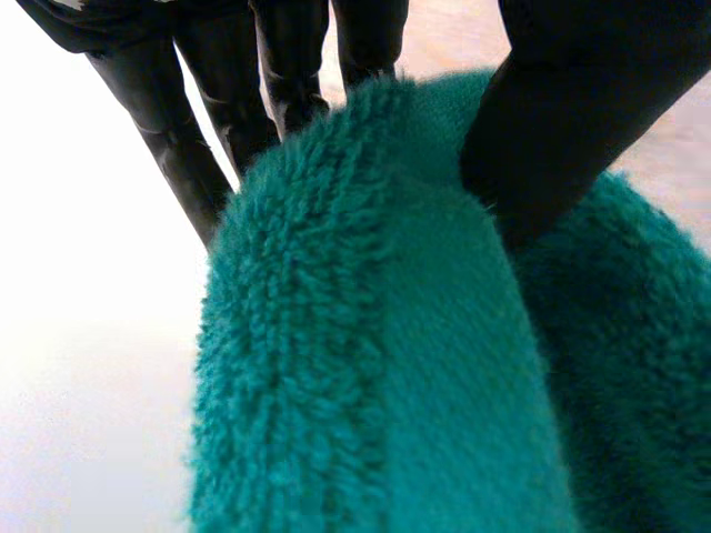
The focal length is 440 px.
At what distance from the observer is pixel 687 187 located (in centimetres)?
44.3
